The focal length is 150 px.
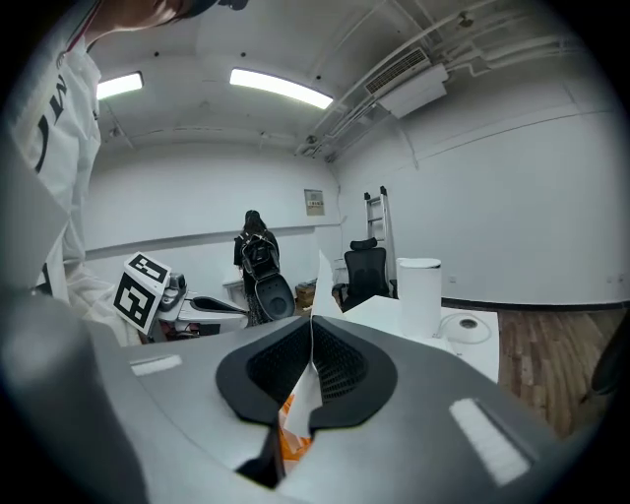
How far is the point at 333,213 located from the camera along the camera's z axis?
10.107 feet

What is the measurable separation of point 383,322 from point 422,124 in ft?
8.42

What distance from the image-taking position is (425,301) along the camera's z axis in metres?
0.36

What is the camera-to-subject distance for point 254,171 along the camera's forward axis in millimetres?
2278

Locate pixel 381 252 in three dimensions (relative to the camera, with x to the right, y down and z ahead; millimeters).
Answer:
(779, 72, 1654)

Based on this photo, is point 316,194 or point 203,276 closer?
point 203,276

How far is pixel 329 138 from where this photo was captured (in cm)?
232.9

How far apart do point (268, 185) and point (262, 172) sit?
0.842 ft

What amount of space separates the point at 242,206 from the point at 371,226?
2181mm

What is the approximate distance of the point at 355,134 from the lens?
2386 mm

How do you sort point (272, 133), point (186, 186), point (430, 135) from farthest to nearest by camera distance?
point (272, 133) > point (186, 186) > point (430, 135)

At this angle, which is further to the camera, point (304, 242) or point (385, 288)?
point (304, 242)

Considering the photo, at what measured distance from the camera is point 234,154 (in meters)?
2.09

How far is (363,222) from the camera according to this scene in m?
2.69

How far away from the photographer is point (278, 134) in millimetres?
2060

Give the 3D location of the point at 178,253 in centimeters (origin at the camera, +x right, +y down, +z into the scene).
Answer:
(-200.1, 10.5, 172.4)

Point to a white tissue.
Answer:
[321, 283]

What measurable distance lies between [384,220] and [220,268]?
2652 mm
